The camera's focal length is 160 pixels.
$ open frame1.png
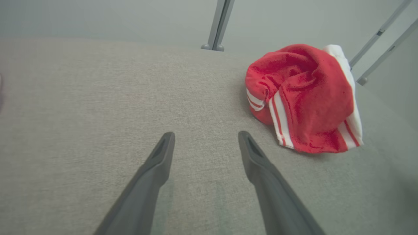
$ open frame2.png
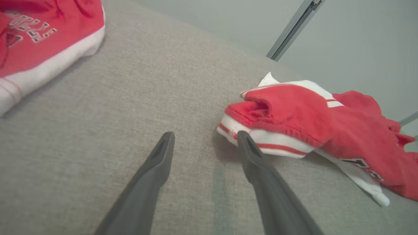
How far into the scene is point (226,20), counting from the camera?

around 0.598 m

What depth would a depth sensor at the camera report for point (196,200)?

around 0.110 m

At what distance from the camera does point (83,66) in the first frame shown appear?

around 0.225 m

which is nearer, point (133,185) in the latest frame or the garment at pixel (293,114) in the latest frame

point (133,185) in the latest frame

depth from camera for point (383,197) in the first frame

around 0.205 m

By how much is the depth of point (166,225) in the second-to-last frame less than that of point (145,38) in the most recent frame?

0.080 m

